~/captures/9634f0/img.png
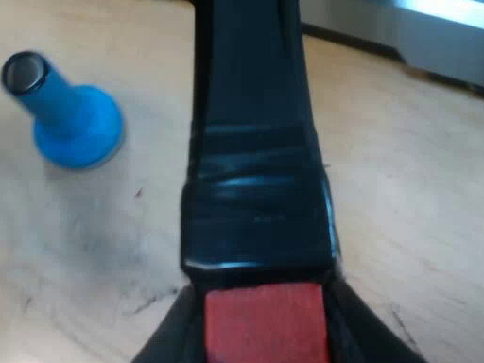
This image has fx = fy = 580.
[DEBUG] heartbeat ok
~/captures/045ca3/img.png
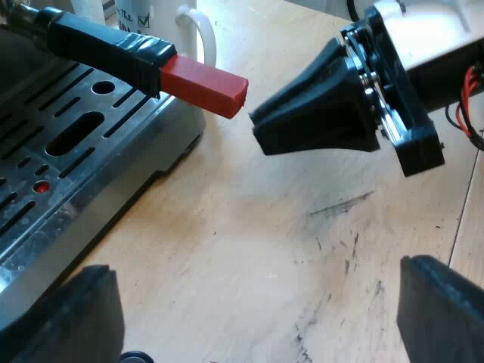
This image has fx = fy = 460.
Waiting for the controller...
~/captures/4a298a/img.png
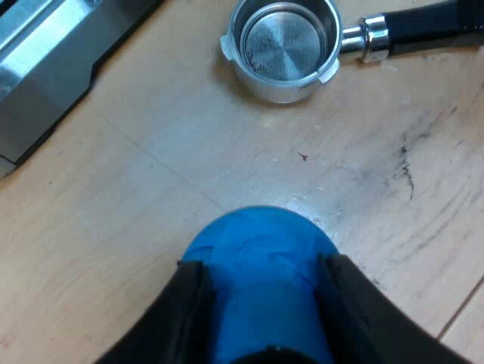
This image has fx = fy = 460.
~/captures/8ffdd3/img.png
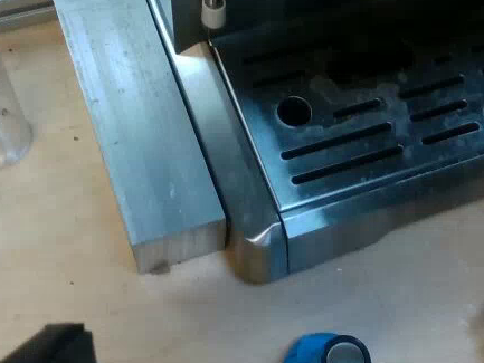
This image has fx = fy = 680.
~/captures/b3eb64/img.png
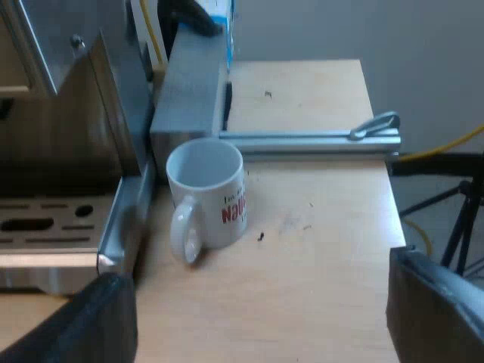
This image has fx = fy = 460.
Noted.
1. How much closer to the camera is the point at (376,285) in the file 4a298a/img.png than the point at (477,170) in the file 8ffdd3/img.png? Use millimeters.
114 mm.
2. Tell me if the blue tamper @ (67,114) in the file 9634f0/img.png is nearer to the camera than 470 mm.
Yes.
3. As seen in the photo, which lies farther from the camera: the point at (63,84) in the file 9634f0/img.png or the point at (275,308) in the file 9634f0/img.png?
The point at (63,84) in the file 9634f0/img.png.
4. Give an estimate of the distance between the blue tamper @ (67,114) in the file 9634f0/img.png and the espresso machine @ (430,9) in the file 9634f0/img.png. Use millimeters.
Approximately 186 mm.
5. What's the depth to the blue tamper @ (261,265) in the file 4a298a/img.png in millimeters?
Approximately 111 mm.
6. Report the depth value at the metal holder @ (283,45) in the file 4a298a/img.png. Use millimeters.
Approximately 257 mm.
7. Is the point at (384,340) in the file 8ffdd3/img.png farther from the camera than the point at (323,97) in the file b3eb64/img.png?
No.
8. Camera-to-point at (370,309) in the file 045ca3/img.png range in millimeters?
Approximately 335 mm.
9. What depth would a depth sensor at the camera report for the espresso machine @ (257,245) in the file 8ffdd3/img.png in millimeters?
Approximately 350 mm.
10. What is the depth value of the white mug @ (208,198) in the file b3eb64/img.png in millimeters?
Approximately 462 mm.
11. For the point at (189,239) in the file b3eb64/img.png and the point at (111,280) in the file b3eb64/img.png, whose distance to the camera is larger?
The point at (189,239) in the file b3eb64/img.png.
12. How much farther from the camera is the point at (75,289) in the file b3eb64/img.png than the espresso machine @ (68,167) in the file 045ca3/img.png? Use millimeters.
142 mm.
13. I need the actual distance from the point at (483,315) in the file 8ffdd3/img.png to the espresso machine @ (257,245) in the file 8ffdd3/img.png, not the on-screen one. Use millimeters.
Approximately 149 mm.
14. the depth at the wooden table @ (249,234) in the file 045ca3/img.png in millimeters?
Approximately 371 mm.
